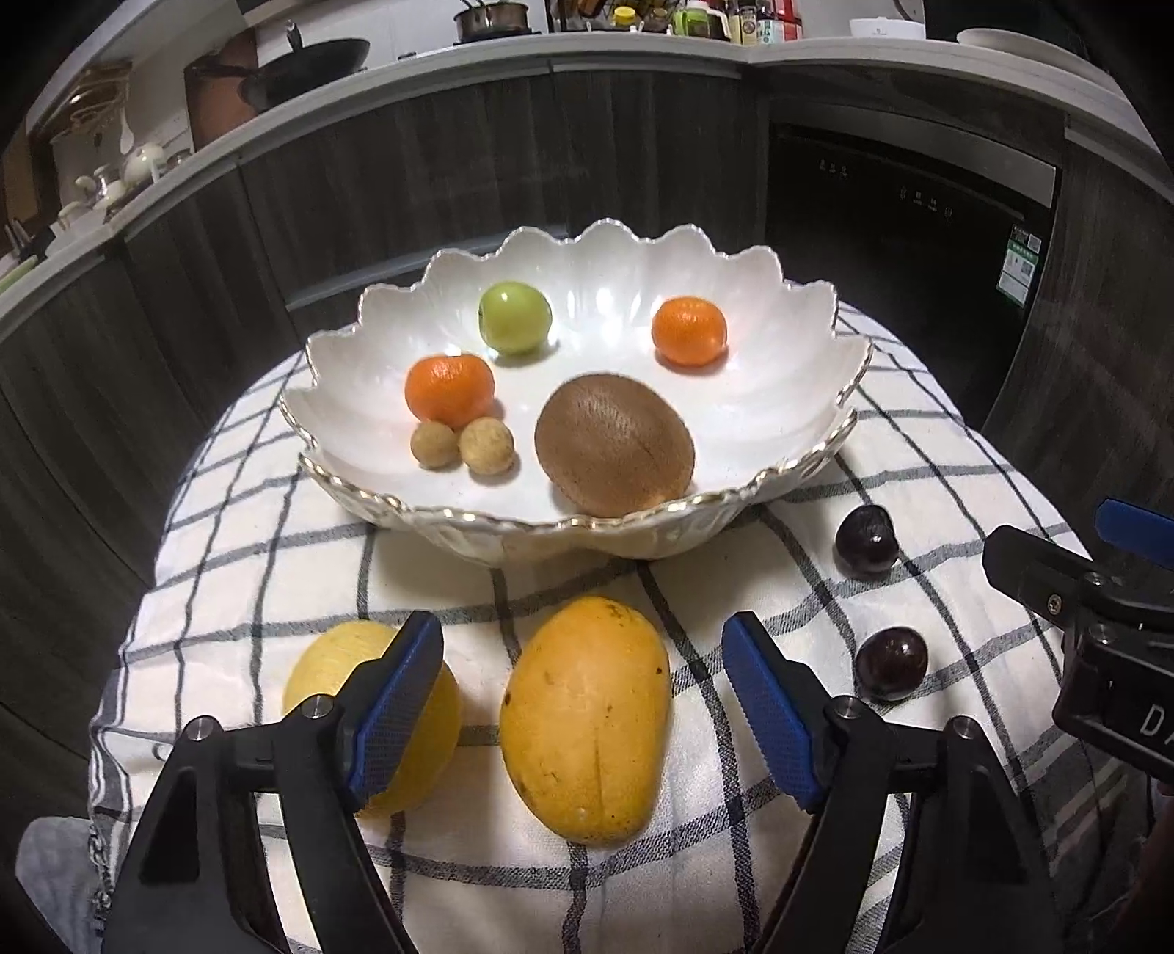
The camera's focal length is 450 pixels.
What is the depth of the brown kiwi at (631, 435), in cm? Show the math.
True size ≈ 5.6 cm
Edge pixels: (541, 466), (681, 419)
Size in pixels = sqrt((681 - 541)^2 + (466 - 419)^2) = 148 px
Depth = focal length * true size / size in pixels = 450 * 5.6 / 148 = 17.0 cm
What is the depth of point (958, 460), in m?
0.201
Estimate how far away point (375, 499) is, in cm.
13.2
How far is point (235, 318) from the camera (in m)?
0.688
